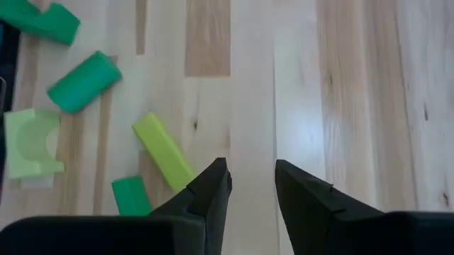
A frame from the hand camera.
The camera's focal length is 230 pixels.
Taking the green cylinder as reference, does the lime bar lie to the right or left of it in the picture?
Right.

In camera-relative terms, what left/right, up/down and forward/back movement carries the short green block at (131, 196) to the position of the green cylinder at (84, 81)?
Left 0.053 metres, then up 0.101 metres, then forward 0.020 metres.

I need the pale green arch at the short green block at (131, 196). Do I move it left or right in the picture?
Right.

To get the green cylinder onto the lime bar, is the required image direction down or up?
Down.

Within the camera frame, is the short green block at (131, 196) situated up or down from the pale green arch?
Down.

